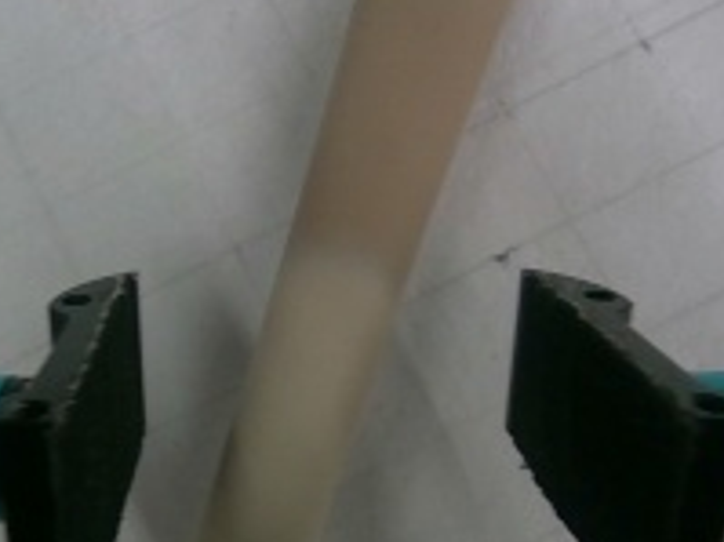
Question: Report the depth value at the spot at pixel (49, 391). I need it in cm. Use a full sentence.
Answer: Along the camera's viewing axis, the spot at pixel (49, 391) is 6.6 cm out.

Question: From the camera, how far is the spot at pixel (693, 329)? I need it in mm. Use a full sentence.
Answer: The estimated depth of the spot at pixel (693, 329) from the camera is 125 mm.

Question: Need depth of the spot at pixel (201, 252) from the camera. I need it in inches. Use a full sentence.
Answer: From the viewpoint of this photo, the spot at pixel (201, 252) is 4.8 in away.

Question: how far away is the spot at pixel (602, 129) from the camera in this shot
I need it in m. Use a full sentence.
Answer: Measured from the camera, the spot at pixel (602, 129) is 0.129 m away.

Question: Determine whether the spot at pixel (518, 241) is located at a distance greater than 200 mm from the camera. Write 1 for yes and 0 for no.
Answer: 0

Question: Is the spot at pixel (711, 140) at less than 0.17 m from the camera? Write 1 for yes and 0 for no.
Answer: 1

